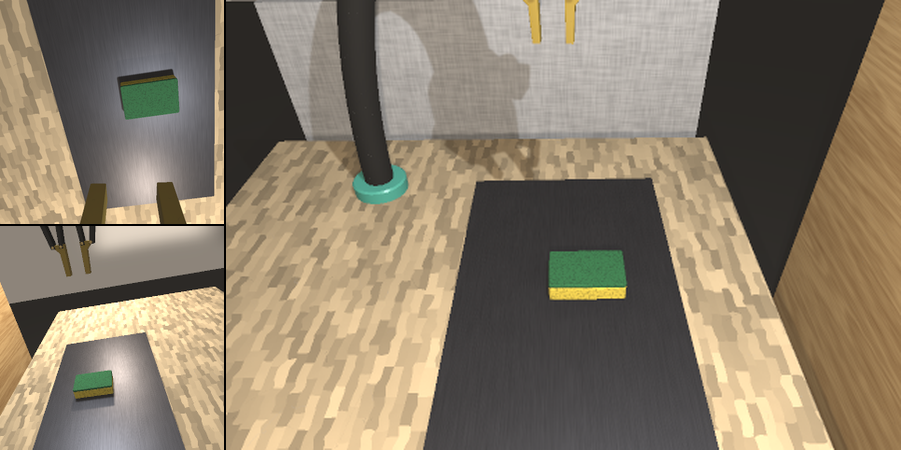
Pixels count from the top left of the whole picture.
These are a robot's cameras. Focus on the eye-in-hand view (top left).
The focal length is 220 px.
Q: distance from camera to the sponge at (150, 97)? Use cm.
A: Roughly 41 cm
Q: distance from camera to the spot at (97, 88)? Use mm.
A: Roughly 434 mm
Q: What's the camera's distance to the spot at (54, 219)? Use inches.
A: Roughly 23 in
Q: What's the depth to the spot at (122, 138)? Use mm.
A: Roughly 475 mm
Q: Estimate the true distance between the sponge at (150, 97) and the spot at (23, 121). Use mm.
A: Roughly 267 mm
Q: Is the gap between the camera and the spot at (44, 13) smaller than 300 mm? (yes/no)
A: No
